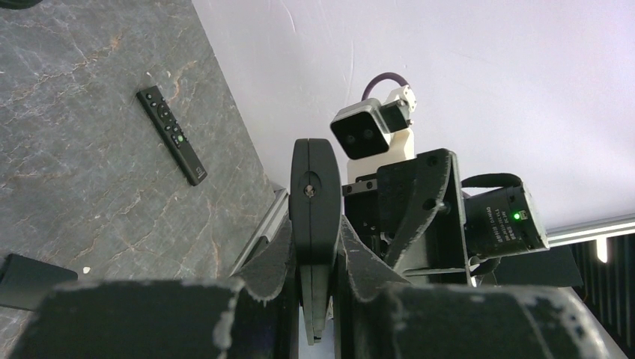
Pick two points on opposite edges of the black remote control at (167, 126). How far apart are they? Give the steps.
Real size ≈ 14.9 cm
Opposite edges: (145, 89), (200, 181)
Apparent size = √((200 - 145)² + (181 - 89)²) = 107 px
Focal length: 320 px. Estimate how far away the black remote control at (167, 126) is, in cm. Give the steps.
Depth = focal length × real size / apparent size = 320 × 14.9 / 107 = 44.6 cm
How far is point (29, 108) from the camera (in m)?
0.30
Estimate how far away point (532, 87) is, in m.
0.67
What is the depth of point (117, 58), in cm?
41.8
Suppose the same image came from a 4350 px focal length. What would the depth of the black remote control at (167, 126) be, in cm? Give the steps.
Depth = focal length × real size / apparent size = 4350 × 14.9 / 107 = 605.7 cm
